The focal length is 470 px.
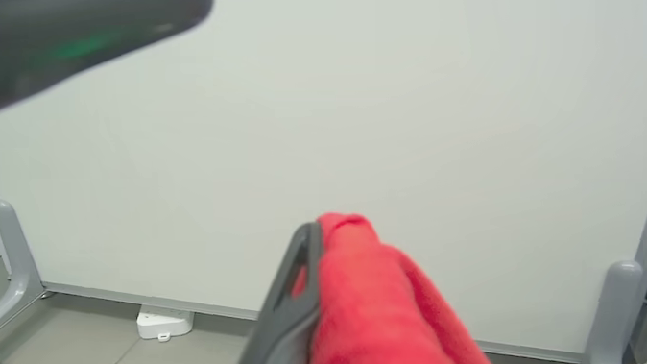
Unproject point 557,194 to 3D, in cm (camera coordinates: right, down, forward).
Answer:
(28.1, 1.5, 55.7)

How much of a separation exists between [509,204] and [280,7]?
36.0 centimetres

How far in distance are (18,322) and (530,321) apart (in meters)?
0.886

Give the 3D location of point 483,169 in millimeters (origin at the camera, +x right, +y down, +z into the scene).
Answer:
(193, -15, 566)

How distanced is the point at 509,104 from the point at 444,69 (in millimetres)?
82

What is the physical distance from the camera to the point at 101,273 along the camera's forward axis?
2.624 feet

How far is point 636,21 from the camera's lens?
466mm

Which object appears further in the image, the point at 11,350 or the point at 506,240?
the point at 11,350

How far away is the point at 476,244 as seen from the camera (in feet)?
1.998

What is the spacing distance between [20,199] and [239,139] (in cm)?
42.2

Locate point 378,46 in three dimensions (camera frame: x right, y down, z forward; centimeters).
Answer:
(6.2, -15.2, 53.9)

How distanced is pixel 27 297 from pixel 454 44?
2.664 ft

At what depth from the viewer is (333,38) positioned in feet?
1.798

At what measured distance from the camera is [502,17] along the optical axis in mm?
496

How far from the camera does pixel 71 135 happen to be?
2.281ft

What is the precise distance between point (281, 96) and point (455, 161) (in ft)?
0.748

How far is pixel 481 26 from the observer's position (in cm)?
50.4

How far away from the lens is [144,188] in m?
0.702

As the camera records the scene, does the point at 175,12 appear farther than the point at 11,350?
No

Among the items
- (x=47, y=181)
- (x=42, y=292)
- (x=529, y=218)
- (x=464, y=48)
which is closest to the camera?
(x=464, y=48)

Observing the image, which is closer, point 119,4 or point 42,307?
point 119,4

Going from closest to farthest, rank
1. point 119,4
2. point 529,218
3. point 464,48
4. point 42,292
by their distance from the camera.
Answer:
point 119,4 → point 464,48 → point 529,218 → point 42,292

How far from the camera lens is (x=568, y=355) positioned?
2.124 feet
